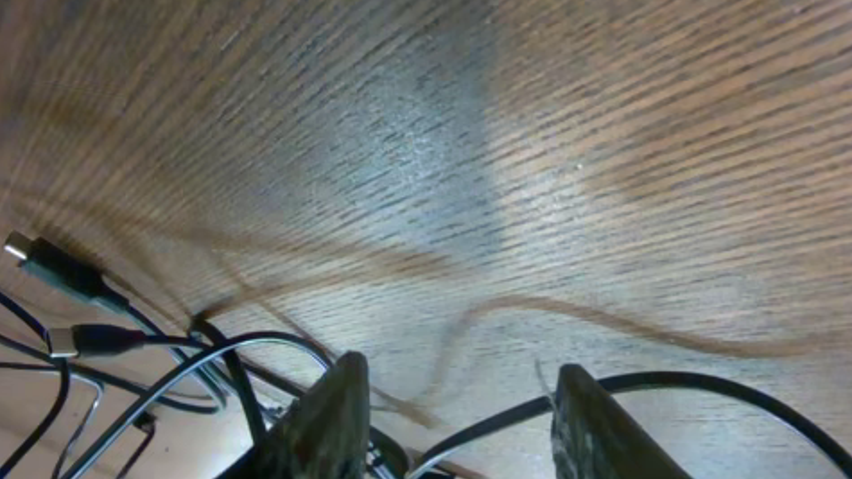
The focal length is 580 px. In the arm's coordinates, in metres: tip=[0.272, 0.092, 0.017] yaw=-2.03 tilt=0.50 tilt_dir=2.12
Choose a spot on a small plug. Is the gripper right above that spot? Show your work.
Small plug: at (45, 261)
Spot straight below the gripper: (505, 251)
Gap right in the picture ~ -0.141 m
Gap up in the picture ~ -0.056 m
Picture right, in the arm's axes = (cos(yaw), sin(yaw)) = (cos(-2.03), sin(-2.03)) = (-0.443, -0.896)
Picture up, in the arm's axes = (-sin(yaw), cos(yaw)) = (0.896, -0.443)
Move = gap right * picture right + gap up * picture up = -0.141 * (-0.443, -0.896) + (-0.056) * (0.896, -0.443) = (0.012, 0.151) m
Goal = tip + move = (0.272, 0.092) + (0.012, 0.151) = (0.284, 0.243) m
Length of the move = sqrt(0.012**2 + 0.151**2) = 0.151 m
Lined up (within 0.02 m)? 0.151 >= 0.02, so no
